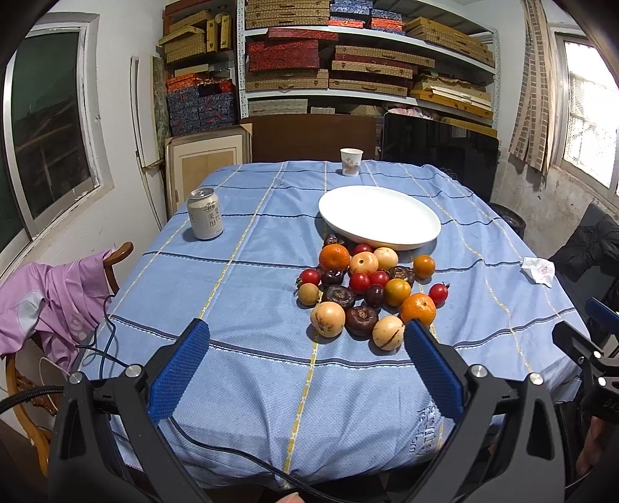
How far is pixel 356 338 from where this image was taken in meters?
0.266

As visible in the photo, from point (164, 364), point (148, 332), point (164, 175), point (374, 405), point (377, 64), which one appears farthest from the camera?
point (164, 175)

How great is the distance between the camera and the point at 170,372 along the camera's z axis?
0.222 feet

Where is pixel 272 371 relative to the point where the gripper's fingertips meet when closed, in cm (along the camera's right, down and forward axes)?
(-3.5, 9.0, 10.0)

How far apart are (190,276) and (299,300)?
185mm

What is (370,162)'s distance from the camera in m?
0.849

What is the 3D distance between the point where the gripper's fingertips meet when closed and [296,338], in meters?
0.152

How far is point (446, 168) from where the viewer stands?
1396 mm

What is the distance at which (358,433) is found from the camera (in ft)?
0.554

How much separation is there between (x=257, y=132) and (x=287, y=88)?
356 mm

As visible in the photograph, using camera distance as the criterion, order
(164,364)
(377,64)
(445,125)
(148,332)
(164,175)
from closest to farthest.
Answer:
(164,364) → (148,332) → (377,64) → (445,125) → (164,175)

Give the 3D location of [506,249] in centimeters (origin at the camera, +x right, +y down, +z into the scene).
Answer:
(45.2, -1.3, 39.5)

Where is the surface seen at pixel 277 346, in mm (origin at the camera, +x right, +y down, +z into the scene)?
(-32, 105, 260)

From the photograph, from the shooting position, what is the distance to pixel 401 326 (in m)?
0.242

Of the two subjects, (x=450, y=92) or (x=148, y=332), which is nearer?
(x=148, y=332)

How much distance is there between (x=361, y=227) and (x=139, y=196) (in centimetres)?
148.7

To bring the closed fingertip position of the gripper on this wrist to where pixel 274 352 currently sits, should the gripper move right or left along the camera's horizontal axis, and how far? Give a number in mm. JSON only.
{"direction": "left", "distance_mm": 35}

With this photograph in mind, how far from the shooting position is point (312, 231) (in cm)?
46.1

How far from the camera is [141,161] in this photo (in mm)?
1214

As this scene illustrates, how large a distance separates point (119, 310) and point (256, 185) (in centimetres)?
50.1

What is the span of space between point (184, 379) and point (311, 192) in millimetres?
580

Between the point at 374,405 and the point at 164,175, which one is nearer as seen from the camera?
the point at 374,405

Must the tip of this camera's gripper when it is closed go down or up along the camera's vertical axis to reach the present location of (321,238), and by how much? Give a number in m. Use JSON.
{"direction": "up", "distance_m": 0.066}

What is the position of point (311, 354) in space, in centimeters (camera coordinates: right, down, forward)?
(0.6, 11.2, 25.2)

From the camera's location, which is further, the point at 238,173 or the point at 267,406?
the point at 238,173

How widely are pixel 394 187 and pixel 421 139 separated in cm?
97.8

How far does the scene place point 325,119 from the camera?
53.27 inches
